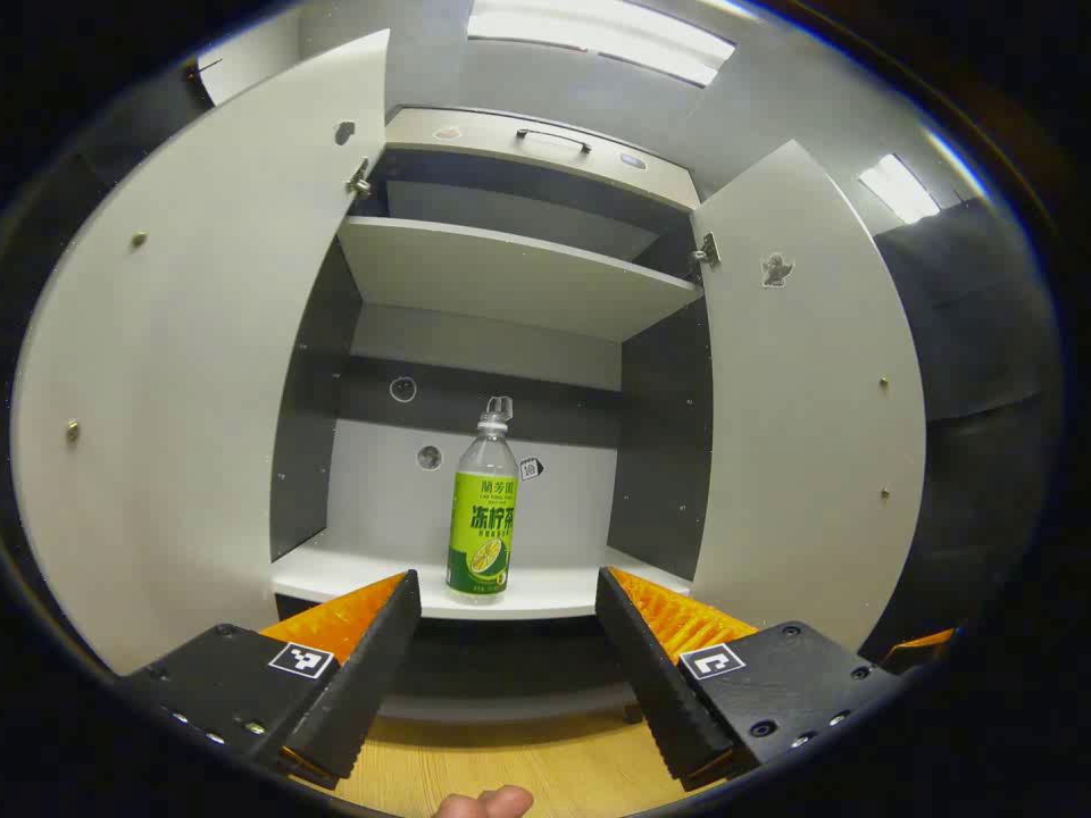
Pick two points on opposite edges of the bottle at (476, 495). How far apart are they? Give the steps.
True span ≈ 5.8 cm
Endpoints: (453, 493), (517, 500)
Span in the image = √((517 − 453)² + (500 − 493)²) = 64 px
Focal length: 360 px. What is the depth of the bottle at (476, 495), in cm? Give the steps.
Depth = focal length × true span ÷ span in the image = 360 × 5.8 ÷ 64 = 32.6 cm
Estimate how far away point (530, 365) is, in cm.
59.3
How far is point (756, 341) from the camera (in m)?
0.31
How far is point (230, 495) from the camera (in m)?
0.18
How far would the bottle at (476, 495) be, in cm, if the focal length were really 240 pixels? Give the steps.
Depth = focal length × true span ÷ span in the image = 240 × 5.8 ÷ 64 = 21.8 cm
